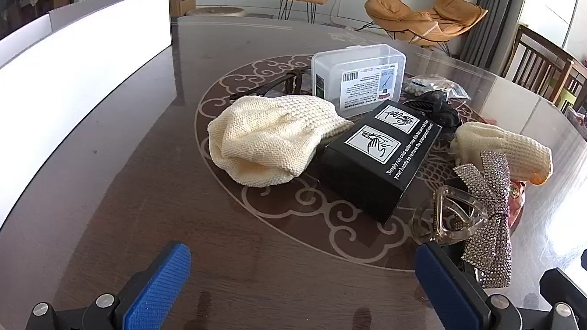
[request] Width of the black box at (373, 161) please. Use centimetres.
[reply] 5.6 centimetres, roughly.
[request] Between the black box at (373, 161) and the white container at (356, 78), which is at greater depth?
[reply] It would be the white container.
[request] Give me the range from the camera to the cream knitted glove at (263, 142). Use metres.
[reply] Approximately 0.157 metres.
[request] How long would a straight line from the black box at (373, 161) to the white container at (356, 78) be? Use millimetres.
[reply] Somewhere around 95 millimetres.
